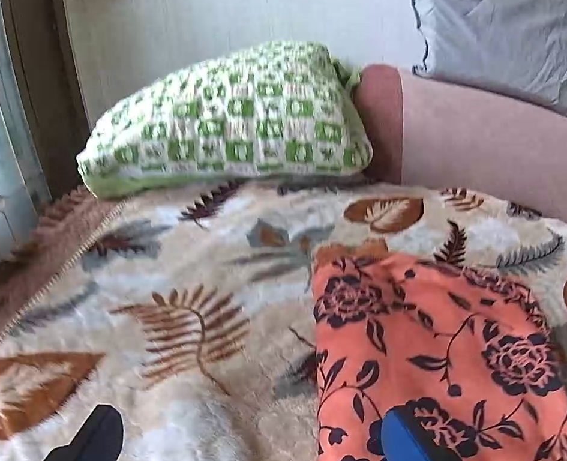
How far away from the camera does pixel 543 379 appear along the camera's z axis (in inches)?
9.10

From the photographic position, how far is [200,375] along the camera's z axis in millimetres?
279

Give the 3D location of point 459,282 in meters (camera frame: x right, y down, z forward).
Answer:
(0.184, 0.046, 0.350)

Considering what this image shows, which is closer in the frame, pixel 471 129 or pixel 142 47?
pixel 471 129

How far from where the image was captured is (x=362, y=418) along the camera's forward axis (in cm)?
22.5

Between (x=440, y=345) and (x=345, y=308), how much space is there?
0.298ft

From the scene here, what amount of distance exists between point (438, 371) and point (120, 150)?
0.566 meters

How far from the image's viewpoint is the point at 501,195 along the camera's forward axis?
66.3 cm

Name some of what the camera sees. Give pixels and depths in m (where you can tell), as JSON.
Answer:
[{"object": "leaf-patterned blanket", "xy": [161, 353], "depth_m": 0.324}, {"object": "grey pillow", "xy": [521, 35]}, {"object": "green-and-white cushion", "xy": [233, 125], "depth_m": 0.593}]

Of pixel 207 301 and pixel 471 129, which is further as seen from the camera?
pixel 471 129

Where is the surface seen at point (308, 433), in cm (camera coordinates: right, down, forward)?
(2.2, 15.6, 25.4)

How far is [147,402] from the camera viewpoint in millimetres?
267

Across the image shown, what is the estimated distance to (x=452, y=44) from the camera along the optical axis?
69.7 cm

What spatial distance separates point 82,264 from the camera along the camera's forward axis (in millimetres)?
463

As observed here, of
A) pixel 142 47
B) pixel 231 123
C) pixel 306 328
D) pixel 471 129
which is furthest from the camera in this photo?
pixel 142 47

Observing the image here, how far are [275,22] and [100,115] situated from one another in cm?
65.8

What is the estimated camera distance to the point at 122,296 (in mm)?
402

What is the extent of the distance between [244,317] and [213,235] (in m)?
0.174
